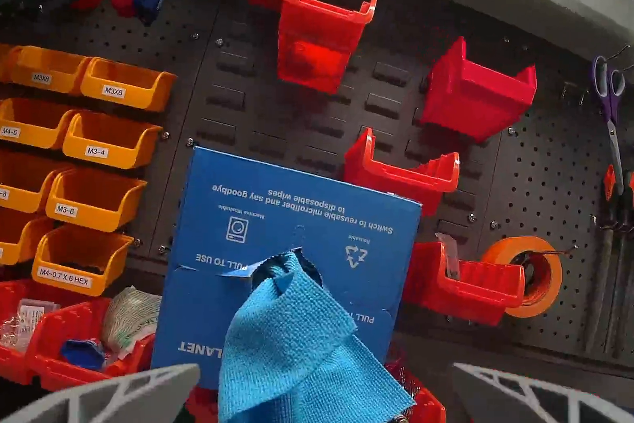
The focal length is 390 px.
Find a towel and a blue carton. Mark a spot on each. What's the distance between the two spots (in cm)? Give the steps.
Towel: at (294, 358), depth ≈ 20.5 cm
Blue carton: at (247, 210), depth ≈ 29.5 cm
Offset in the image plane ≈ 9.9 cm
Depth offset = 29.5 - 20.5 = 9.0 cm
Total distance = √(offset in the image plane² + depth offset²) = √(9.9² + 9.0²) = 13.4 cm
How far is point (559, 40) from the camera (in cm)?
72.9
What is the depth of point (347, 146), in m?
0.555
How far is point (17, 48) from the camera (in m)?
0.430
